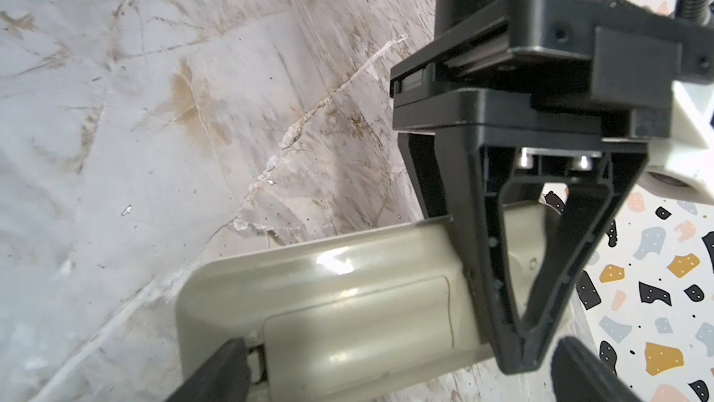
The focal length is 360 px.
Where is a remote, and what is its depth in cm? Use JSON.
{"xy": [321, 262], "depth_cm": 10.7}
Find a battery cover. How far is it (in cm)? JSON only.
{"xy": [359, 329], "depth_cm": 10.5}
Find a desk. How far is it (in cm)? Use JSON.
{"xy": [64, 112], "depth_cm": 17.3}
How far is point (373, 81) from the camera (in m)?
0.39
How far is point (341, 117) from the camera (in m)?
0.33
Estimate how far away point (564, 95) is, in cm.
9.1
